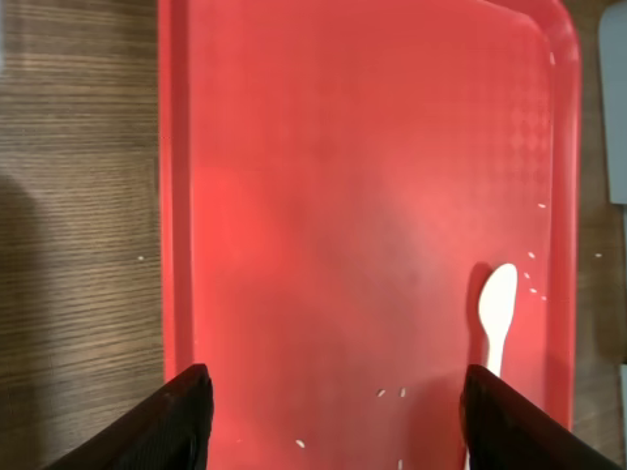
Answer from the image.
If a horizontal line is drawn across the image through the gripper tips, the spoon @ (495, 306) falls above it.
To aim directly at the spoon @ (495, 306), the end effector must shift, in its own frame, down.
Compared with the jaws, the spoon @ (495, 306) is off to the right.
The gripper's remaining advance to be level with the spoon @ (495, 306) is 0.174 m.
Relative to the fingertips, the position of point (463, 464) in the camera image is lower.
